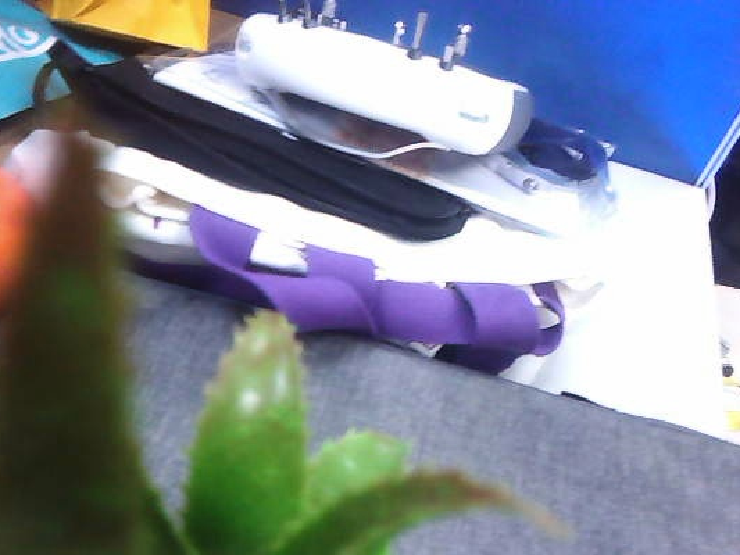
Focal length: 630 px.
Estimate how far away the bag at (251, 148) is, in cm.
37.1
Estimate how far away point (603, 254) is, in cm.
38.7
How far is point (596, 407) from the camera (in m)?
0.317
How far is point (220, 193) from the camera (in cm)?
32.0
